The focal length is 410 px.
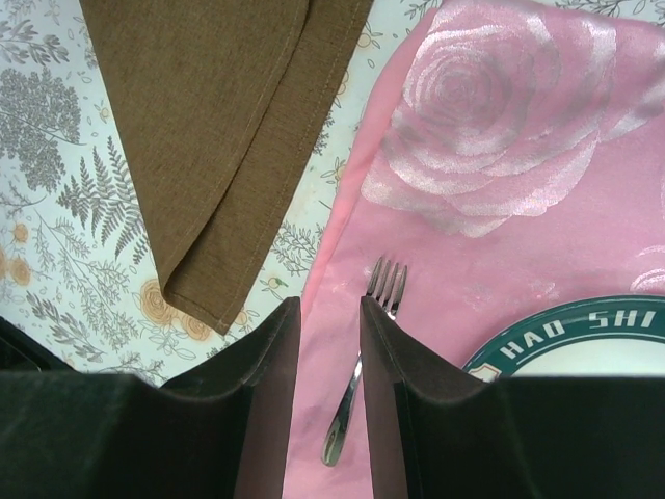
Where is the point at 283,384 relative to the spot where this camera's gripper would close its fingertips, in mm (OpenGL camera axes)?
(-11, -12, 50)

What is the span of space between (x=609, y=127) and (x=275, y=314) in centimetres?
18.9

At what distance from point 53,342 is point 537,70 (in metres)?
0.459

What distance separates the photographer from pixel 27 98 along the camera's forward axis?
0.358m

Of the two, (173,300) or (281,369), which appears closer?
(281,369)

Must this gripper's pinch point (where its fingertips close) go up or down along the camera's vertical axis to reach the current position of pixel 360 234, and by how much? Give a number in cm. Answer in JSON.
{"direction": "up", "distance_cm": 3.1}

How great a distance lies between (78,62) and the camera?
0.330 meters

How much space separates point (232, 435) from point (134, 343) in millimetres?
348

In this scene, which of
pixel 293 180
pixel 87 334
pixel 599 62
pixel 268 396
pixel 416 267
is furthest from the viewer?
pixel 87 334

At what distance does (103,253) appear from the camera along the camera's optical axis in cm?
35.3

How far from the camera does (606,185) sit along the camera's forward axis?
207 mm

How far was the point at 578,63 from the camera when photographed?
0.186 meters

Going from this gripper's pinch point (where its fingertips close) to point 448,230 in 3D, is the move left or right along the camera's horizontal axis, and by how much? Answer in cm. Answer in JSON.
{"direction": "right", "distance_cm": 6.9}

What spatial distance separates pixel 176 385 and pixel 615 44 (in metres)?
0.219

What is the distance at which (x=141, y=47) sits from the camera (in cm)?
30.3

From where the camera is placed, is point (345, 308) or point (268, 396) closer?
point (268, 396)

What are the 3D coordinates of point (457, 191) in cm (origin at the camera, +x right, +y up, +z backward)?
(7.1, 3.5, -23.2)

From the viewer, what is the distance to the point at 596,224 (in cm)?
21.2

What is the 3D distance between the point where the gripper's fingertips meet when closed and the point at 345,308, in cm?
12.0

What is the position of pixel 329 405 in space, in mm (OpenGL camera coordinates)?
(-2, -106, -284)

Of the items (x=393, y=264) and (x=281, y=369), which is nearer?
(x=281, y=369)

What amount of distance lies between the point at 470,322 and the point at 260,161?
17.4cm

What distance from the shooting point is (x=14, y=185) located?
0.383 meters

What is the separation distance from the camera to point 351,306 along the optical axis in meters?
0.267

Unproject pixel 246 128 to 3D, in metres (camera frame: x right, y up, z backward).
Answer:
(-0.060, 0.087, -0.283)

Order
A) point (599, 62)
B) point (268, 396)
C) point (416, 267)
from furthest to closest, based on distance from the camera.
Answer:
point (416, 267) > point (599, 62) > point (268, 396)

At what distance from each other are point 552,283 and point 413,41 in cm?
15.2
